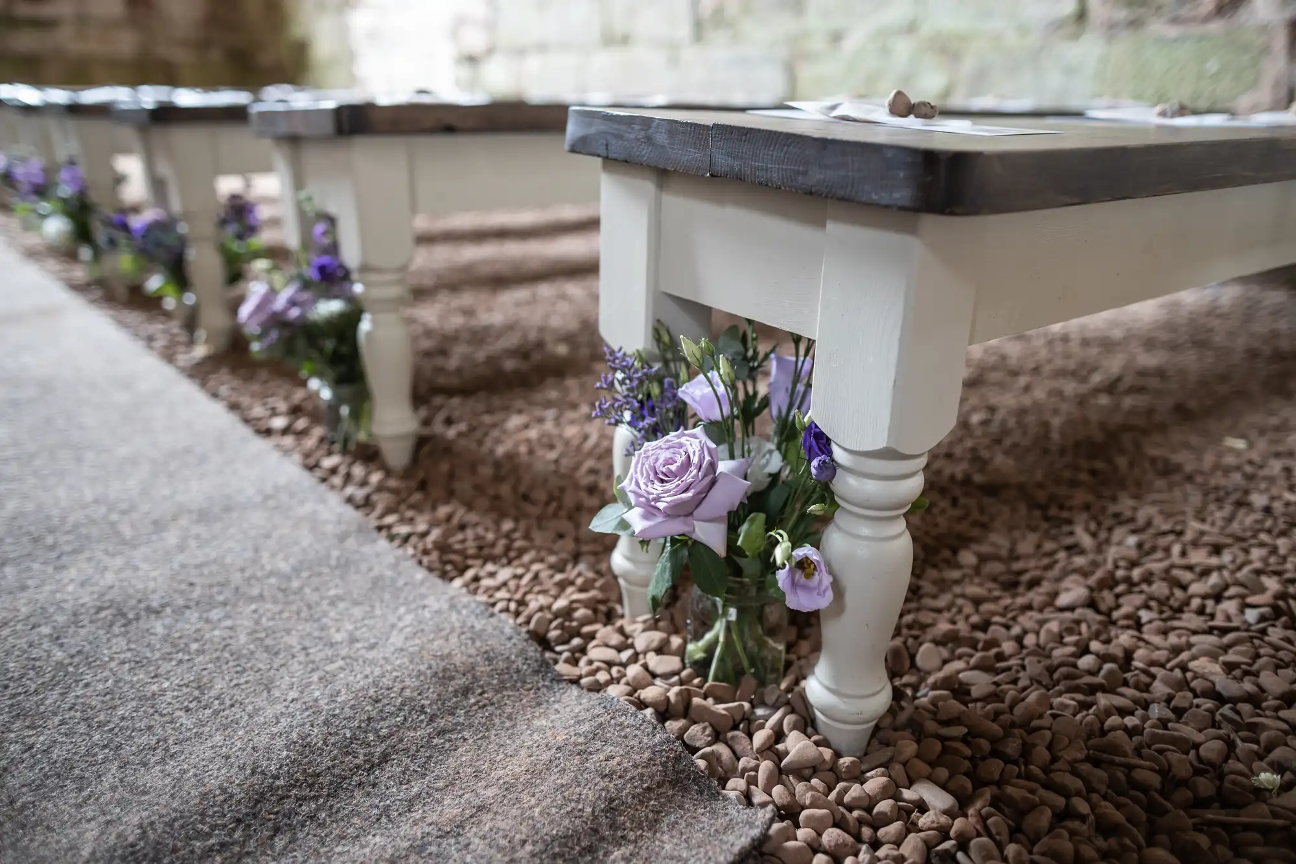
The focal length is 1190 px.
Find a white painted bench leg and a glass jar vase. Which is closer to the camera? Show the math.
White painted bench leg: at (876, 440), depth ≈ 77.4 cm
Glass jar vase: at (736, 634), depth ≈ 94.8 cm
Comparison: 77.4 < 94.8
Closer to the camera: white painted bench leg
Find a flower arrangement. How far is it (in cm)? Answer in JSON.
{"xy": [727, 493], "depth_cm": 84.5}
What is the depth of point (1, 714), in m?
0.901
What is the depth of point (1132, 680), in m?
0.971
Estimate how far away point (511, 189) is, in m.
1.384
